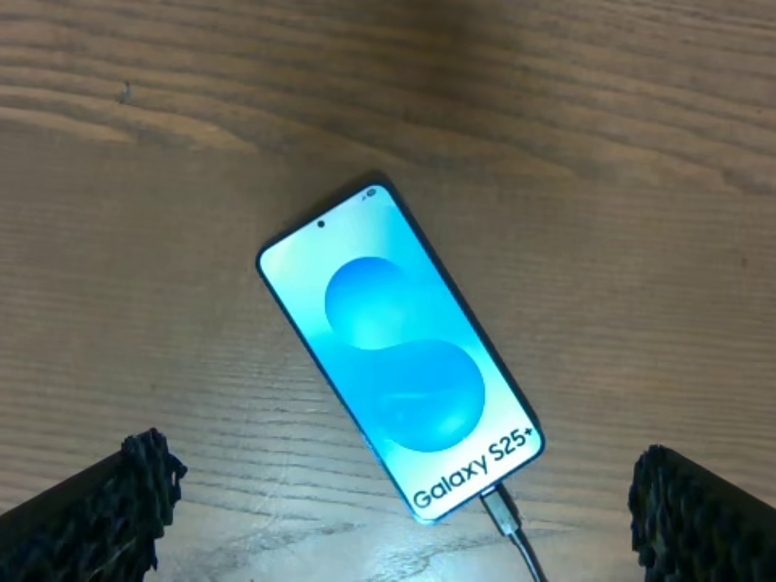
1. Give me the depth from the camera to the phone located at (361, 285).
I'd say 251 millimeters.
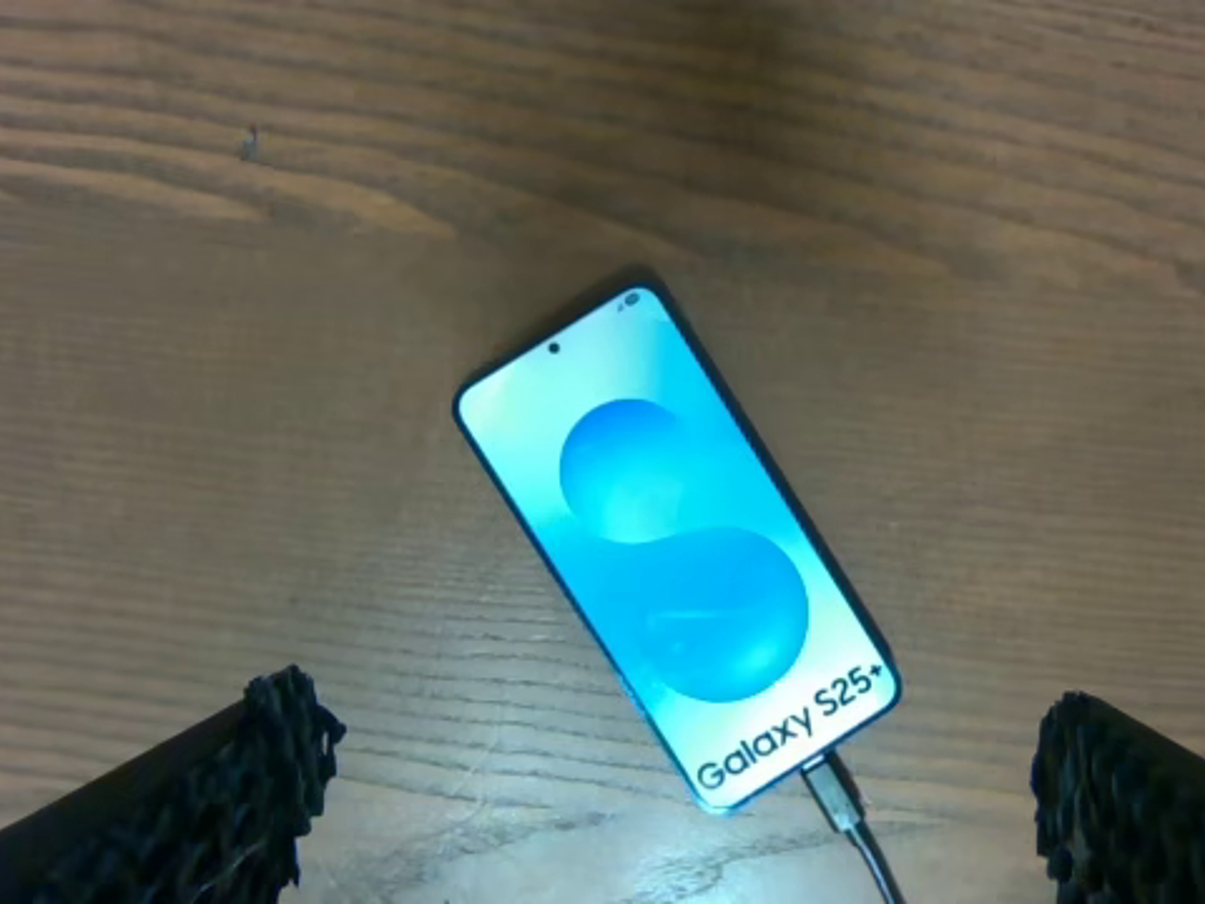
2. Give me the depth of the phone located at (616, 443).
I'd say 251 millimeters.
